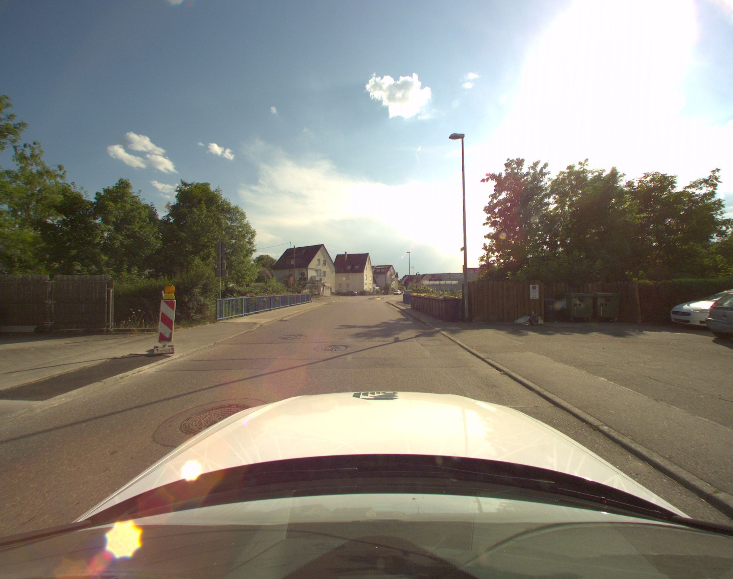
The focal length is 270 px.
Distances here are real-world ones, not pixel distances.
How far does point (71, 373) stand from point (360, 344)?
19.8 ft

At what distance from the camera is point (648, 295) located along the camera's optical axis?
37.0 feet

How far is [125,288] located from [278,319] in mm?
6802

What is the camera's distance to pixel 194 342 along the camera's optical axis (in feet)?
26.9

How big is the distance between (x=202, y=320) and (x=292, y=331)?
16.3ft

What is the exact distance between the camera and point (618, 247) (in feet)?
59.7

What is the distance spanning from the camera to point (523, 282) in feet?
45.4

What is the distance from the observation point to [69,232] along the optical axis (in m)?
15.1

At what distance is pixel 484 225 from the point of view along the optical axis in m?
24.0

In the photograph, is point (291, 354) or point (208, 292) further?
point (208, 292)

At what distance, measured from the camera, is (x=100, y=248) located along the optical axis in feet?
51.1

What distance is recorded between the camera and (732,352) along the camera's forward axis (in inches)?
262

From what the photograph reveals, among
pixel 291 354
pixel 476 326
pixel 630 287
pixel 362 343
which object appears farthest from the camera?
pixel 630 287

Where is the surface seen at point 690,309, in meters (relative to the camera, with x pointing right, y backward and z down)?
(11.15, -9.59, 0.74)

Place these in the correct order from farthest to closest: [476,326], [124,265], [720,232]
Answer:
[720,232] → [124,265] → [476,326]

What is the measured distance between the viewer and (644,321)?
38.2ft

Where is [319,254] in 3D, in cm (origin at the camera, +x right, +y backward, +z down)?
(-1223, -6391, -770)

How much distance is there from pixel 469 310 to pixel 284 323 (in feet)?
28.0

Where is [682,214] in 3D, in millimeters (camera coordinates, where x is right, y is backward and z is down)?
(22035, -19448, -5162)

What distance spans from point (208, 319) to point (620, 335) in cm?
1635

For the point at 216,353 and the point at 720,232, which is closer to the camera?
the point at 216,353

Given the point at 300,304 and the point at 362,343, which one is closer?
the point at 362,343

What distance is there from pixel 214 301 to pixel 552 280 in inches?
656
